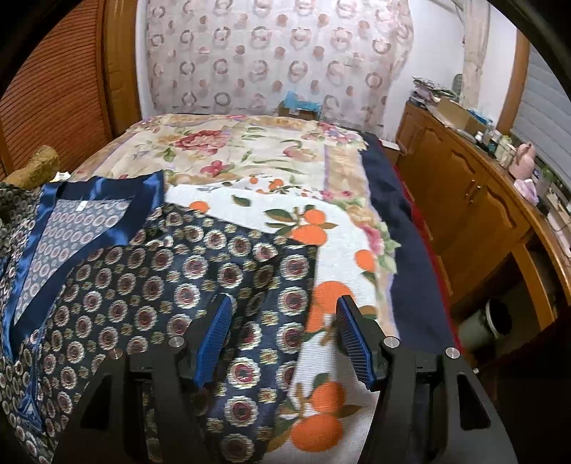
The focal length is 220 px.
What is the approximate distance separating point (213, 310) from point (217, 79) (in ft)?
6.341

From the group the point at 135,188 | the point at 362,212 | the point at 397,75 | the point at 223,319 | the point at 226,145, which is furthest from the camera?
the point at 397,75

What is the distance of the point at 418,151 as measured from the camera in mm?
1291

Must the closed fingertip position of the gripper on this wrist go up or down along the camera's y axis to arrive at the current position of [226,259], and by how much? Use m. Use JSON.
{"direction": "up", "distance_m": 0.029}

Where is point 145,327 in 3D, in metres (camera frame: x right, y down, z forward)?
(-0.090, 0.052, 0.125)

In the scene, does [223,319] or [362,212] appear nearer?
[223,319]

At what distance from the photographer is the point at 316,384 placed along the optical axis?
4.33 inches

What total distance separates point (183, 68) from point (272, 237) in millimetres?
1999

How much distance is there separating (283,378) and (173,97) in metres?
2.158

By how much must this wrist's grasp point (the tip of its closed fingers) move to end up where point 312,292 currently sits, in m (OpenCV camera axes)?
(0.018, -0.008, 0.016)

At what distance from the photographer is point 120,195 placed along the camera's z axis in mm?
207

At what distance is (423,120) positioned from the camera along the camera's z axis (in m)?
1.180

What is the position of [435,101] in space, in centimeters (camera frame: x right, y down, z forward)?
(105.8, -101.5, 103.6)

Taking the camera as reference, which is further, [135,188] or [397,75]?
[397,75]

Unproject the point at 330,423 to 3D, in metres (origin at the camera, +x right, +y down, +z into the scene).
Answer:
(0.027, 0.095, 0.095)

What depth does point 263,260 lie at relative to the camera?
0.163 meters

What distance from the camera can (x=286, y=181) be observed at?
63.4 centimetres

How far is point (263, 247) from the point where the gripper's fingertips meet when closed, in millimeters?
58

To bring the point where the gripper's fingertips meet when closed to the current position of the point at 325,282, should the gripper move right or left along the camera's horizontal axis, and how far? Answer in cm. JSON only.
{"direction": "right", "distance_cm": 2.9}

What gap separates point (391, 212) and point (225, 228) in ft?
1.919

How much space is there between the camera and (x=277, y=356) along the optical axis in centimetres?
11.5

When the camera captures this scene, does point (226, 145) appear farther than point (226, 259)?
Yes

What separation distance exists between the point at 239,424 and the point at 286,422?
0.081 feet

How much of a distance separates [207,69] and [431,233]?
2009 mm

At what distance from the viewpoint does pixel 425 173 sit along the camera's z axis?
1.229 meters

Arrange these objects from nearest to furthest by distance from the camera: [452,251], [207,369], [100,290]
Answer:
[207,369] → [100,290] → [452,251]

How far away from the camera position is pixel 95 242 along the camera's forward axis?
15.7 centimetres
